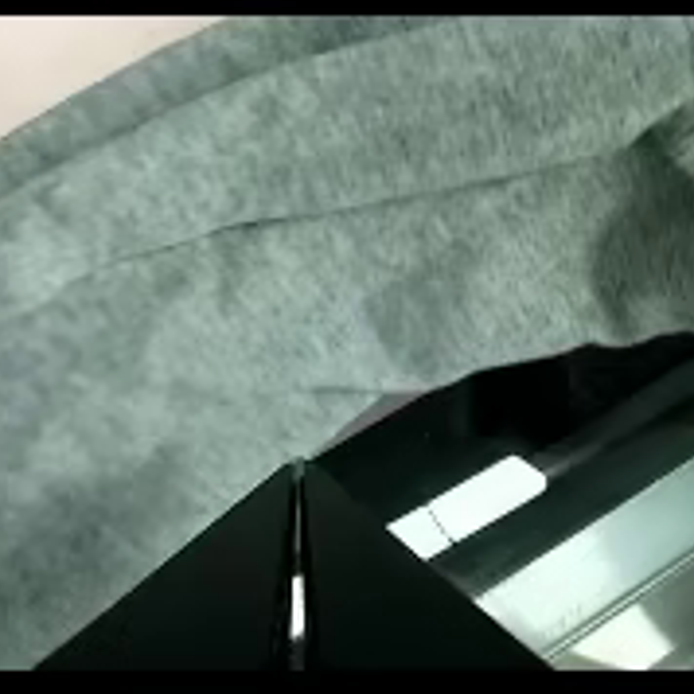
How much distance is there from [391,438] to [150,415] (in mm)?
74

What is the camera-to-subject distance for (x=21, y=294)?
215 millimetres

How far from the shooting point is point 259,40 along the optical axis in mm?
226

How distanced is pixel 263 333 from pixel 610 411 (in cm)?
12.6

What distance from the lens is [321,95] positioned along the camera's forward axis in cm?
23.3

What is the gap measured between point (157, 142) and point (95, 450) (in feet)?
0.255

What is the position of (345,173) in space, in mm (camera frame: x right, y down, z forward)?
(-1, -44, 239)

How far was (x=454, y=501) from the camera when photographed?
0.947 ft

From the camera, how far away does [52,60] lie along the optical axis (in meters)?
0.202

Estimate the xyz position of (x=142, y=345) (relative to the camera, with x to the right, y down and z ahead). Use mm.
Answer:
(-51, 0, 232)

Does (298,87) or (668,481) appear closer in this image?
(298,87)

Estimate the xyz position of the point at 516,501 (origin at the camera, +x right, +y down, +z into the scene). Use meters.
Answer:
(0.054, 0.049, 0.300)

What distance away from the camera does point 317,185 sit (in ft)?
0.777

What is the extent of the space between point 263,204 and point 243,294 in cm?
2.3

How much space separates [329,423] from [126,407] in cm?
5.8

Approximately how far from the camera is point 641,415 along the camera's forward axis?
0.311 meters

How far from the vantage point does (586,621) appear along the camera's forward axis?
1.079ft

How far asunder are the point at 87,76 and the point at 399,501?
14.9 centimetres

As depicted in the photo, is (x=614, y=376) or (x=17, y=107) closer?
(x=17, y=107)

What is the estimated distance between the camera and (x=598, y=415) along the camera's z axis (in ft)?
0.998

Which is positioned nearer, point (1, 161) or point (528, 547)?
point (1, 161)
